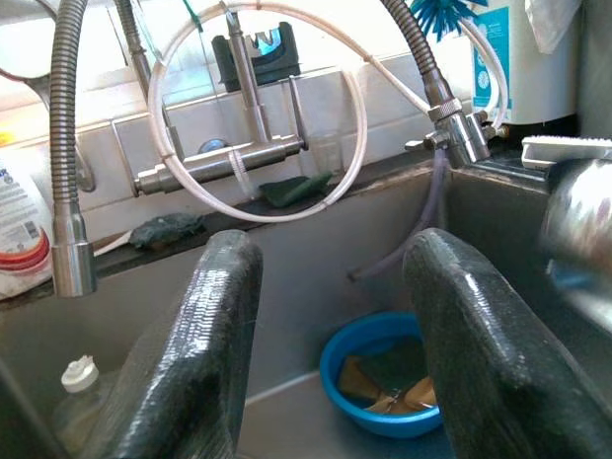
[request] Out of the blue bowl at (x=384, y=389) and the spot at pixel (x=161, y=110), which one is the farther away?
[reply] The blue bowl at (x=384, y=389)
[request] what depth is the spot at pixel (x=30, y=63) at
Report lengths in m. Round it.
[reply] About 0.38 metres
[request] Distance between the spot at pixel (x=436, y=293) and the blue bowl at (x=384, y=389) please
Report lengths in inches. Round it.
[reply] About 16 inches
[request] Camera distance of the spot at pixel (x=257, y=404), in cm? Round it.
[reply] About 48 centimetres
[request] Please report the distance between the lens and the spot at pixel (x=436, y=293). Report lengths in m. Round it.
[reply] About 0.08 metres
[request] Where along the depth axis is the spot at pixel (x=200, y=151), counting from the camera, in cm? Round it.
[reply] About 44 centimetres
